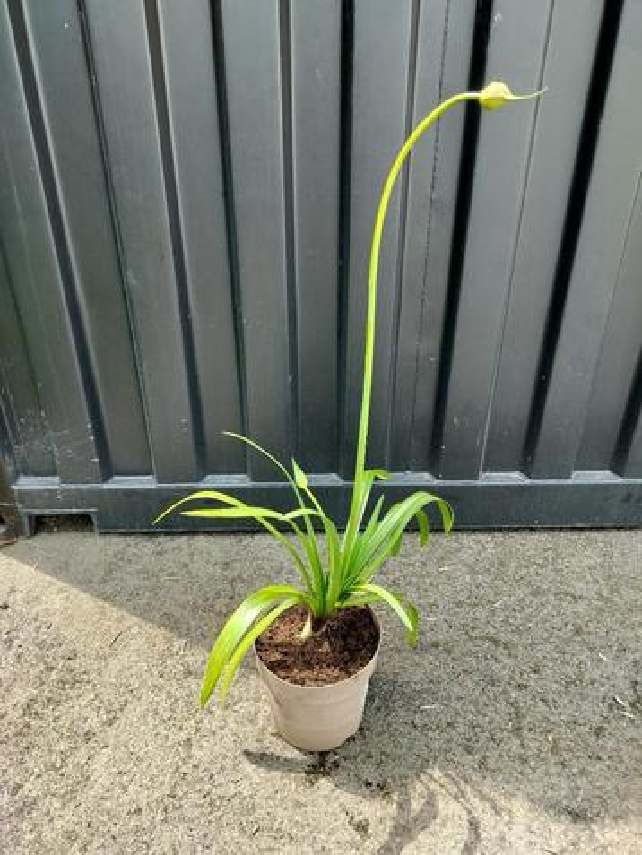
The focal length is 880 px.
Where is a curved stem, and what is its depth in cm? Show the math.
Position in the image: (372, 278)
Edges: (350, 515), (447, 99)
Apparent size = sqrt((447 - 350)^2 + (515 - 99)^2) = 427 px
True size: about 53.6 cm
Depth = focal length * true size / apparent size = 880 * 53.6 / 427 = 110.5 cm
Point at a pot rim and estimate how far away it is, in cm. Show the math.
Position in the image: (338, 682)
Edges: (277, 682), (381, 647)
Apparent size = sqrt((381 - 277)^2 + (682 - 647)^2) = 110 px
True size: about 14.2 cm
Depth = focal length * true size / apparent size = 880 * 14.2 / 110 = 113.6 cm
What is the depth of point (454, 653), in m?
1.383
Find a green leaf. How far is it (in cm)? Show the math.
Position in the image: (309, 526)
Edges: (241, 434), (321, 610)
Apparent size = sqrt((321 - 241)^2 + (610 - 434)^2) = 193 px
True size: about 25.6 cm
Depth = focal length * true size / apparent size = 880 * 25.6 / 193 = 116.7 cm
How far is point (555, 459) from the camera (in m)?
1.595
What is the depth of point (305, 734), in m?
1.197
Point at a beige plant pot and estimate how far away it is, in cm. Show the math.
Position in the image: (318, 707)
Edges: (275, 719), (366, 692)
Apparent size = sqrt((366 - 275)^2 + (719 - 692)^2) = 95 px
True size: about 12.7 cm
Depth = focal length * true size / apparent size = 880 * 12.7 / 95 = 117.6 cm
